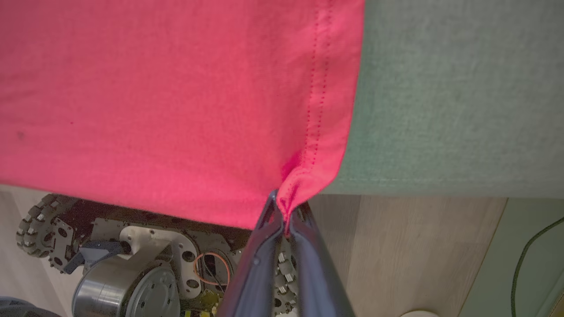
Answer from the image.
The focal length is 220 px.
Estimate the distance between the camera and the spot at pixel (394, 123). Report lengths in centimeters. Reply in plain English.
Answer: Roughly 11.7 cm from the viewpoint.
Given the spot at pixel (443, 158) and the spot at pixel (415, 33), return the one farther from the camera. Reply in plain English.
Answer: The spot at pixel (443, 158) is farther.
does the spot at pixel (371, 189) sit further than 8 cm away from the lens
Answer: yes
What's the z-distance of the spot at pixel (486, 71) from the camera (centimeters)? Reply in plain English.
Answer: Roughly 9.8 cm from the viewpoint.
How much distance separates the camera from the spot at pixel (499, 107) (centimeters)? Reply in plain English.
Answer: I'd estimate 10.3 cm.
